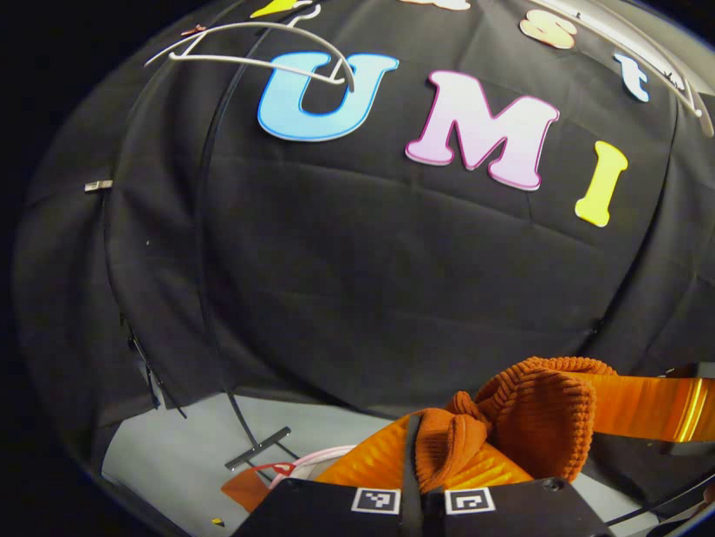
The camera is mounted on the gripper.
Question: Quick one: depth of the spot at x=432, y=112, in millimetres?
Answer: ~526 millimetres

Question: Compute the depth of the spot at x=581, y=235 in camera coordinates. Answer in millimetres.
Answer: ~560 millimetres

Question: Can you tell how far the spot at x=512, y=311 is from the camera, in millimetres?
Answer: ~658 millimetres

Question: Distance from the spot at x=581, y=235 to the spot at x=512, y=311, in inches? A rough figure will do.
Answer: ~13 inches

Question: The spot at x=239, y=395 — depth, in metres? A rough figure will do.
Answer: ~1.00 metres

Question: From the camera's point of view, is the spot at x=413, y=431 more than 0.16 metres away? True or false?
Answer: false

